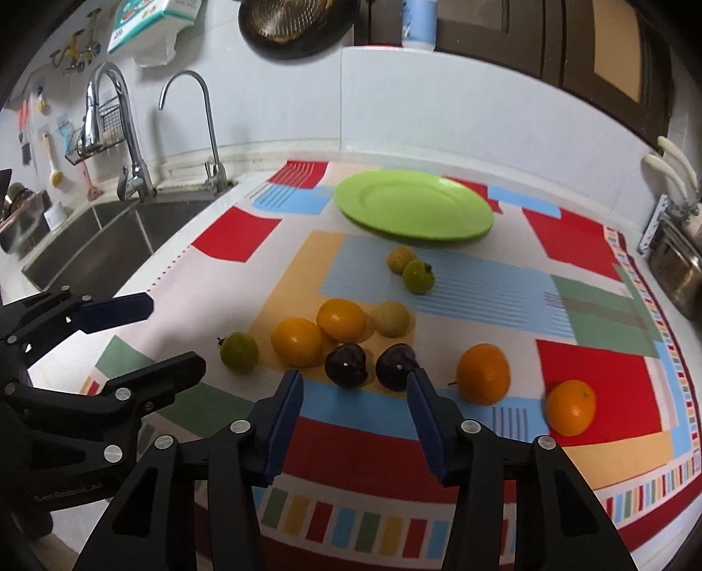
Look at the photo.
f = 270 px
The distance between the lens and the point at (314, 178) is 0.427 metres.
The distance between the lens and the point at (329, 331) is 0.185 metres.
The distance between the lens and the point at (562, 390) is 0.137 metres.
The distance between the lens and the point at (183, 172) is 0.517 metres.
